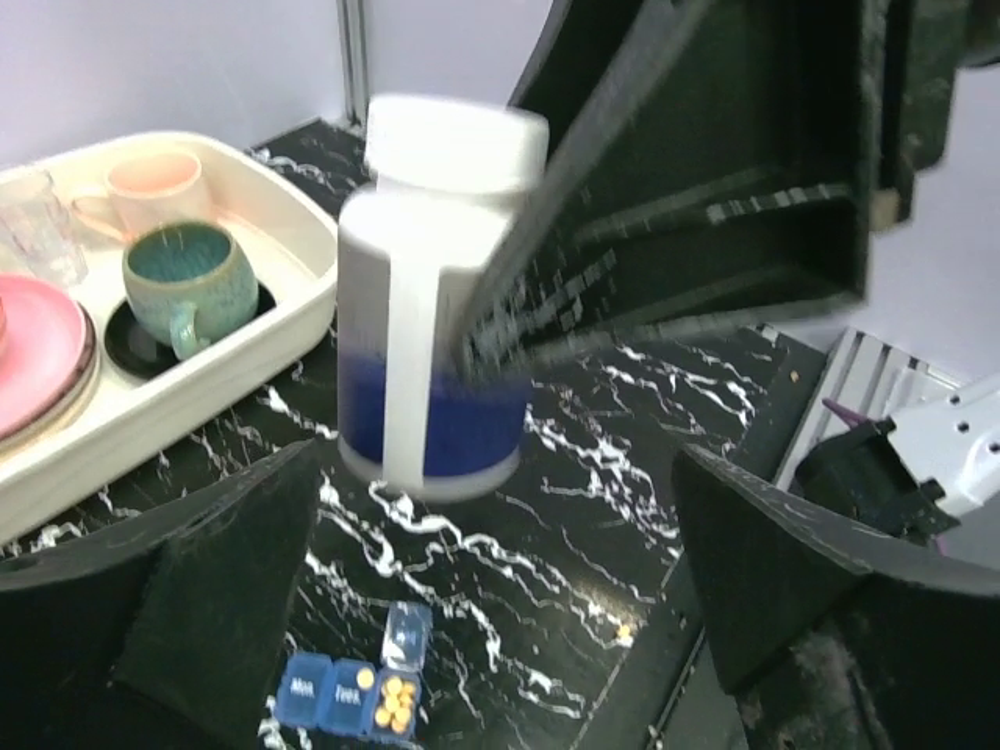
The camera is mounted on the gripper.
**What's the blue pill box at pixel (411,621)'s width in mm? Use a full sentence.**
Side to side, the width of the blue pill box at pixel (411,621) is about 29 mm.

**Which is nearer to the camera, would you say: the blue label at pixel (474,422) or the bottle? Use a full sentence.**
Of the blue label at pixel (474,422) and the bottle, the camera is closer to the bottle.

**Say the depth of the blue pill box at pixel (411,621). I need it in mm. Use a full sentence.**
The z-distance from the camera to the blue pill box at pixel (411,621) is 400 mm.

